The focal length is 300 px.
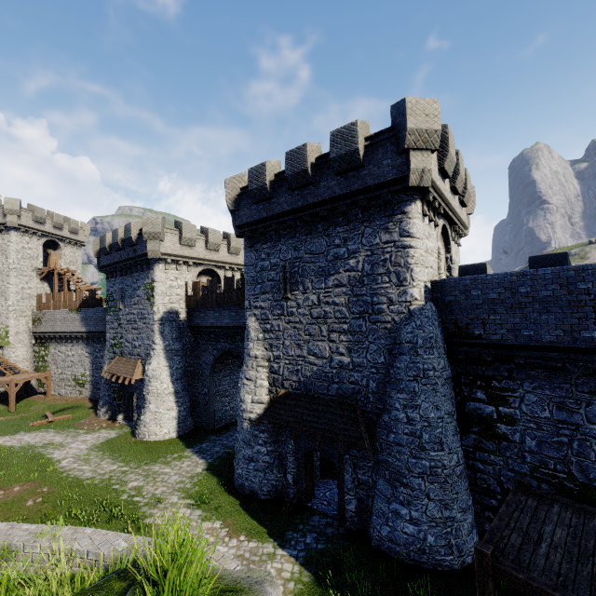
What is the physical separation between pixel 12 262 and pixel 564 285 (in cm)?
4953

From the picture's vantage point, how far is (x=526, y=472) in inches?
418

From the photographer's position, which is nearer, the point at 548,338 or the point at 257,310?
the point at 548,338

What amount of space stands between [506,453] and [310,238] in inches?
462

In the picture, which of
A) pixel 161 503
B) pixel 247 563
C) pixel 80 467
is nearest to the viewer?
pixel 247 563

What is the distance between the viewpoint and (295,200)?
47.8 feet

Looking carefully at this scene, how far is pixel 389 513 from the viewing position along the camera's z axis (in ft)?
36.6

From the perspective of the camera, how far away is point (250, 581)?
422cm

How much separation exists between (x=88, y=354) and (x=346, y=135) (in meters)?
35.8

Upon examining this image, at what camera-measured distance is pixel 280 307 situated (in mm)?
15641

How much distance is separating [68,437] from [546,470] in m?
30.3

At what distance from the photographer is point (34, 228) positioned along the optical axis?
3734 cm

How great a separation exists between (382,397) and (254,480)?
8.36m

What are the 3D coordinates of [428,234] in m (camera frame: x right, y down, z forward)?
(5.67, -2.76, 12.91)

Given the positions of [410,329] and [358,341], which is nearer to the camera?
[410,329]

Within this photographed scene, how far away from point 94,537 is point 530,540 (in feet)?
32.8

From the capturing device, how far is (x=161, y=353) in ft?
76.9

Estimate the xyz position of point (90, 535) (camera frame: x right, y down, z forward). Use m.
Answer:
(-4.20, 4.82, 6.04)

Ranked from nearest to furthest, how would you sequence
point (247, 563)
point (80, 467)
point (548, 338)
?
point (548, 338) < point (247, 563) < point (80, 467)

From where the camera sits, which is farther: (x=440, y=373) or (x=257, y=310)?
(x=257, y=310)

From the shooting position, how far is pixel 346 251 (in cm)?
1336

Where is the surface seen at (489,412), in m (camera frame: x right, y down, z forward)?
(7.38, 4.40, 11.48)

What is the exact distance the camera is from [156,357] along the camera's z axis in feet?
76.6
